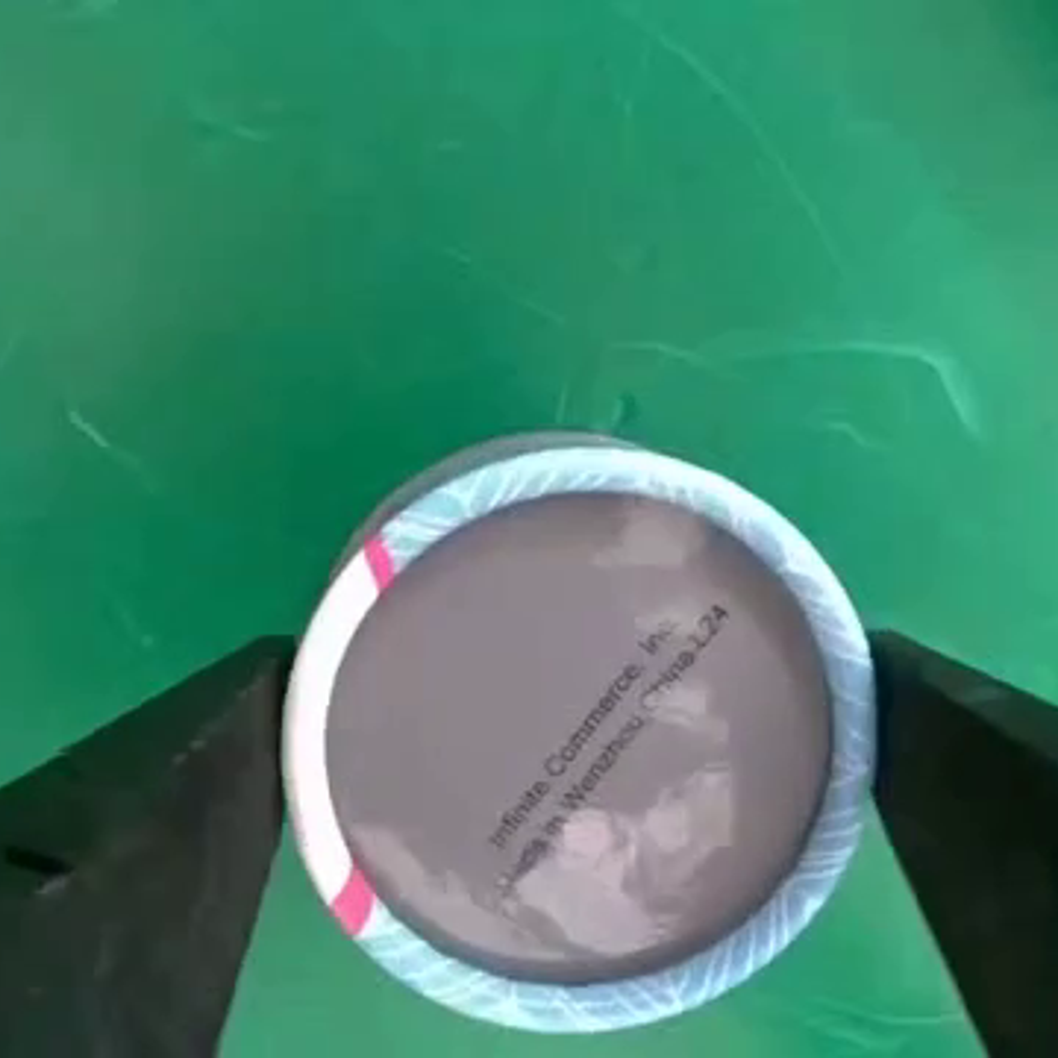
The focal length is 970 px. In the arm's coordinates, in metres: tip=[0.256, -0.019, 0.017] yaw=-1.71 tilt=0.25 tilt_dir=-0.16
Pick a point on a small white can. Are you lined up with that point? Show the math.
Small white can: pixel (577, 745)
Going straight down, the gripper lands at: (604, 694)
Gap right in the picture ≈ -0.004 m
Gap up in the picture ≈ -0.003 m
Picture right, in the arm's axes = (cos(yaw), sin(yaw)) = (cos(-1.71), sin(-1.71)) = (-0.139, -0.990)
Picture up, in the arm's axes = (-sin(yaw), cos(yaw)) = (0.990, -0.139)
Move = gap right * picture right + gap up * picture up = -0.004 * (-0.139, -0.990) + (-0.003) * (0.990, -0.139) = (-0.002, 0.004) m
New position = tip + move = (0.256, -0.019) + (-0.002, 0.004) = (0.254, -0.015) m
Length of the move = sqrt((-0.002)^2 + 0.004^2) = 0.004 m
Lined up (within 0.02 m)? 0.004 < 0.02, so yes
